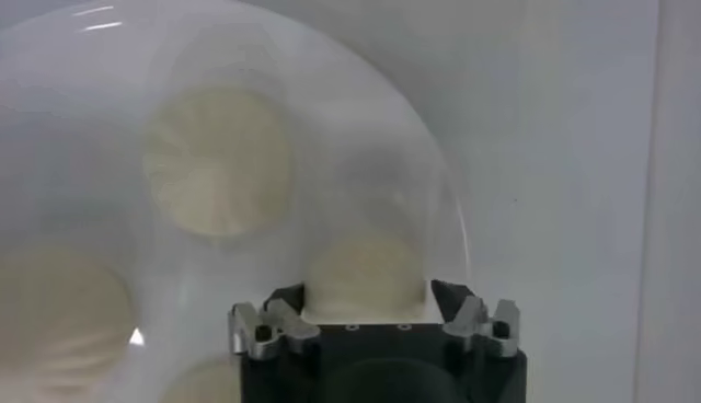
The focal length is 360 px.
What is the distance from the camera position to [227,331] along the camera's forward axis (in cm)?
21.8

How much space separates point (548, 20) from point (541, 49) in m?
0.03

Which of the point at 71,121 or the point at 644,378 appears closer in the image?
the point at 71,121

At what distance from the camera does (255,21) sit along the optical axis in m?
0.20

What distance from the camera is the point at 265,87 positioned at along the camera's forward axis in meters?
0.21

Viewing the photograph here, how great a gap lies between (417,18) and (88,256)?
254mm

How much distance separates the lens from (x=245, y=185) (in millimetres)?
216

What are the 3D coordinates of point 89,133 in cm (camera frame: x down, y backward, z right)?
(-3.8, -18.8, -13.9)

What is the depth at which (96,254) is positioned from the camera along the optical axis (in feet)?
0.64

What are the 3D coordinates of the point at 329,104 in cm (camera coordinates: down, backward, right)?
(-6.2, -22.1, -1.5)

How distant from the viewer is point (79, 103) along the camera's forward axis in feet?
0.60

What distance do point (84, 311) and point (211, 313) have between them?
6.4 cm

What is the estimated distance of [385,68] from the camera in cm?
24.9

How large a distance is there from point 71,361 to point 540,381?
331mm

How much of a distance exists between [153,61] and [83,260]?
0.11 metres

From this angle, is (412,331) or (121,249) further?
(121,249)

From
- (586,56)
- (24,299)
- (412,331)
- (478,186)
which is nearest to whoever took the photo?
(412,331)

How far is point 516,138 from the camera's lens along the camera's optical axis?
28.5 centimetres

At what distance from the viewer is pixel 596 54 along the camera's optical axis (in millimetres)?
307

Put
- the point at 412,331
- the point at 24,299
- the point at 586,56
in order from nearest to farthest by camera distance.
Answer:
the point at 412,331
the point at 24,299
the point at 586,56

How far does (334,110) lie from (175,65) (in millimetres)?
90

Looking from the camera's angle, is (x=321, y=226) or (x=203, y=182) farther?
(x=321, y=226)

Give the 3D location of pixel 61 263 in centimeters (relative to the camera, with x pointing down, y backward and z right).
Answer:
(3.0, -18.8, -15.3)
